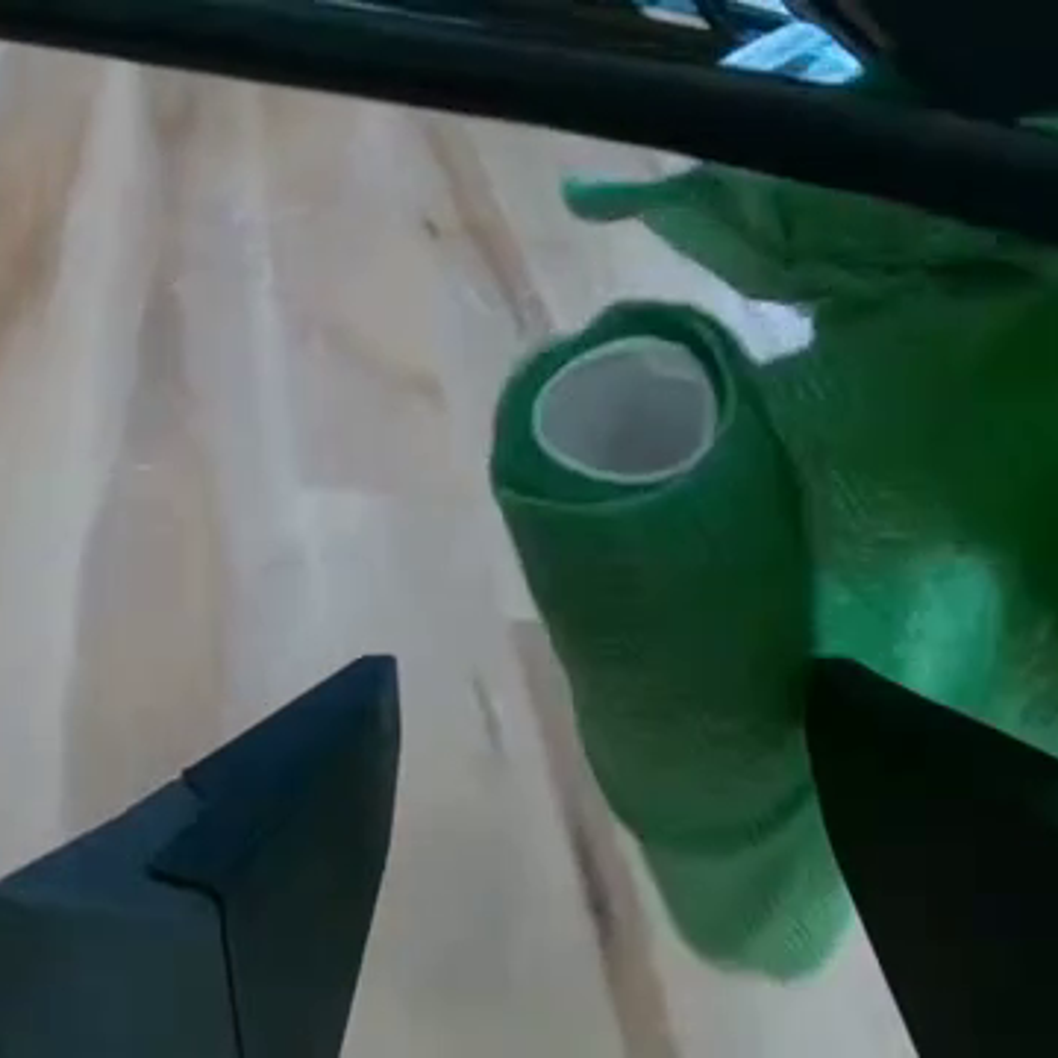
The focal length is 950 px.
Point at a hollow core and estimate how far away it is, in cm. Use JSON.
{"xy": [624, 409], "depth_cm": 9.3}
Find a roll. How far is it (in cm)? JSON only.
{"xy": [674, 677], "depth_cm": 9.7}
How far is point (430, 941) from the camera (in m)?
0.159
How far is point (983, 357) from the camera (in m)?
0.083
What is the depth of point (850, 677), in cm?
9.8
